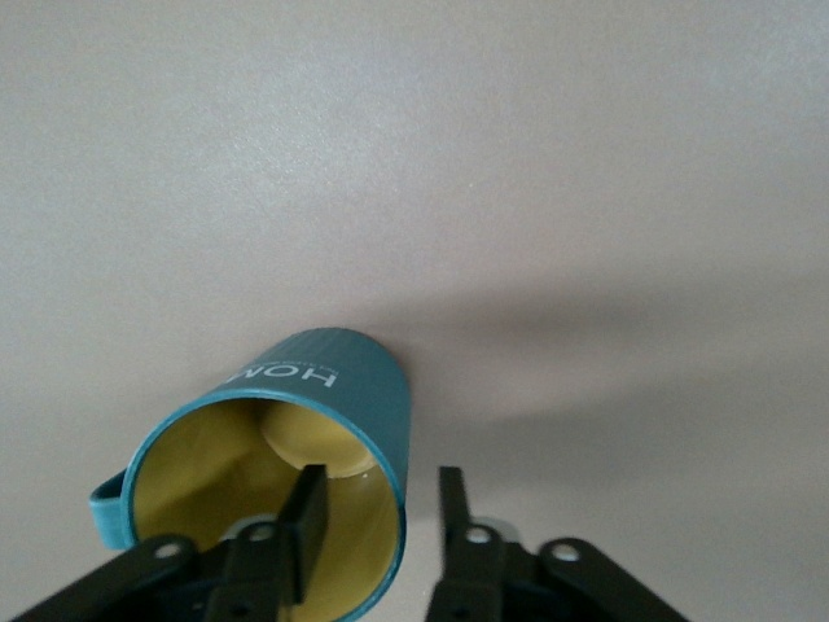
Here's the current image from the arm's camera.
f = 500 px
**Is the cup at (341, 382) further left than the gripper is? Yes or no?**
yes

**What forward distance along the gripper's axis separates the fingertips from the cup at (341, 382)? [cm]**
0.8 cm

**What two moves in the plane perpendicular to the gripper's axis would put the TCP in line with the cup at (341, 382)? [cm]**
left: 1.5 cm and up: 3.6 cm

